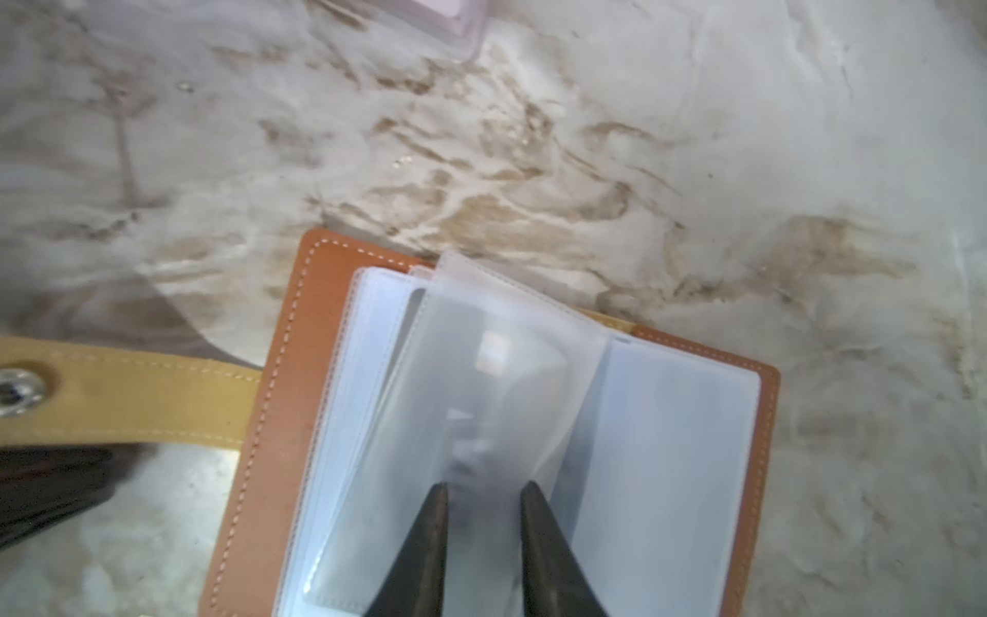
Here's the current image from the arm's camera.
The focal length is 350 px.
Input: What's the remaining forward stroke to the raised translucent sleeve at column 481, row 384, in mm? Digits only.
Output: 16
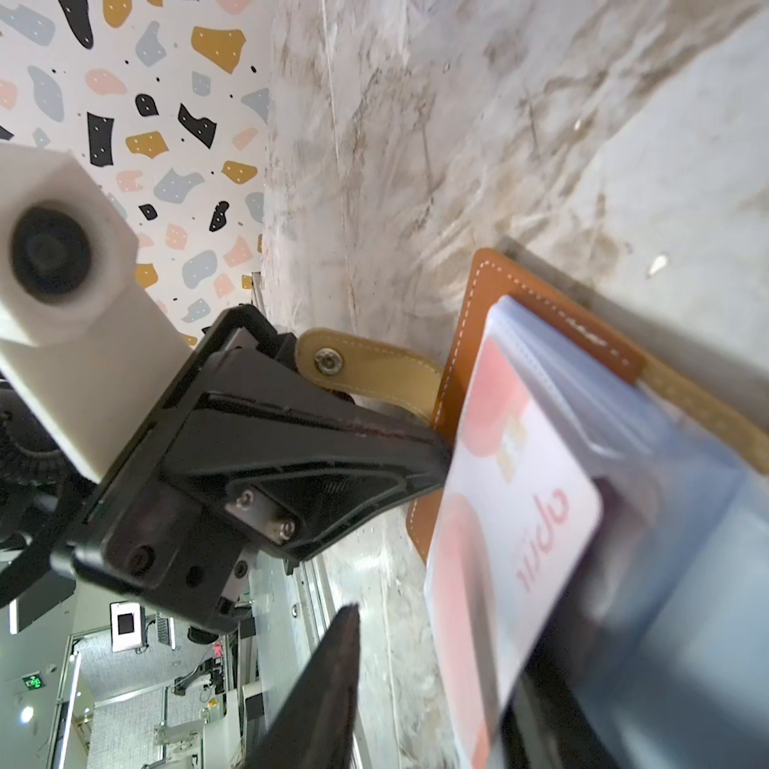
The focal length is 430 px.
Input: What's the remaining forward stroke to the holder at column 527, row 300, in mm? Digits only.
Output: 34
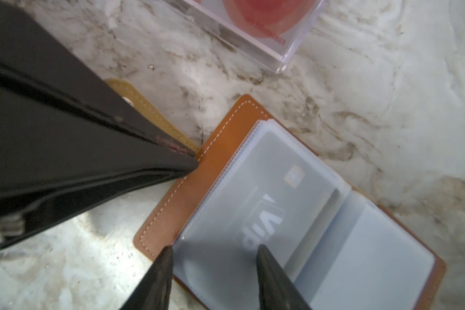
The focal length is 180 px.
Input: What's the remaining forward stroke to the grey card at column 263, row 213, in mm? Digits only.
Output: 12
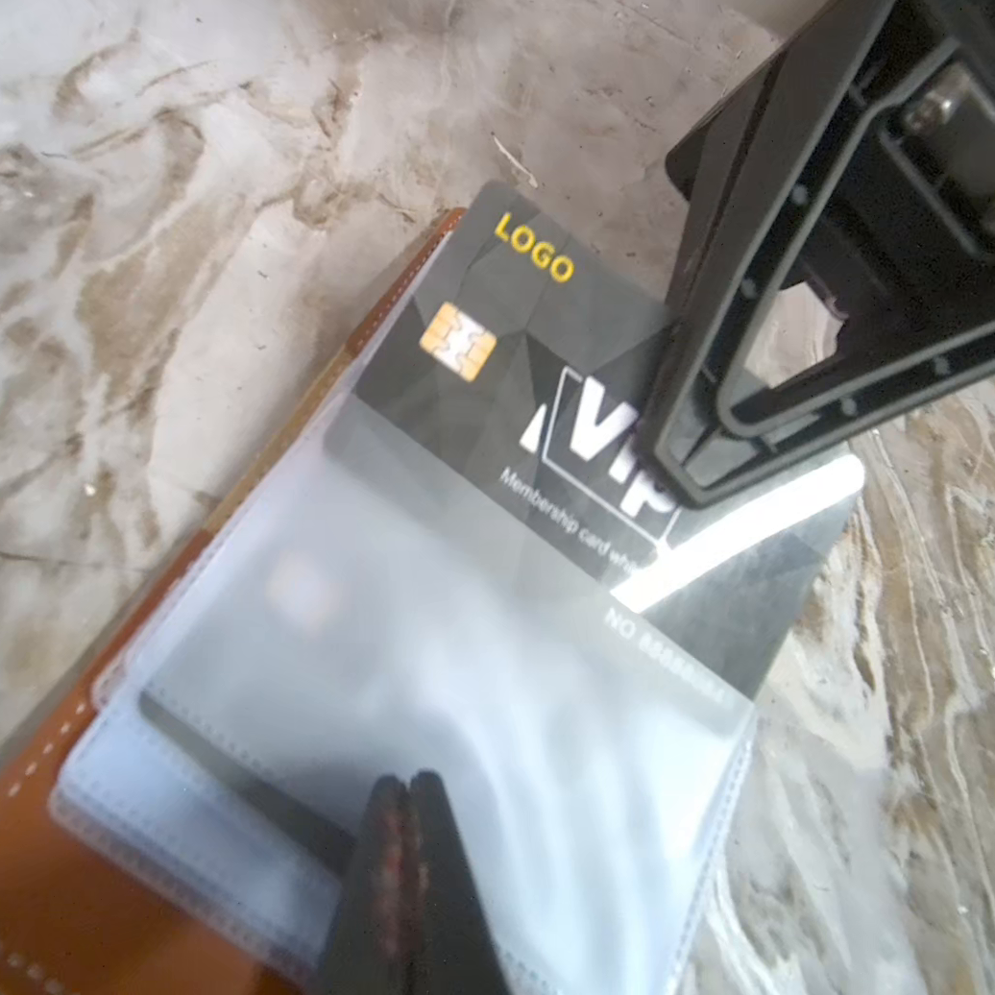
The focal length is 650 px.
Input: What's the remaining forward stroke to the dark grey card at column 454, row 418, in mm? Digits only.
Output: 37
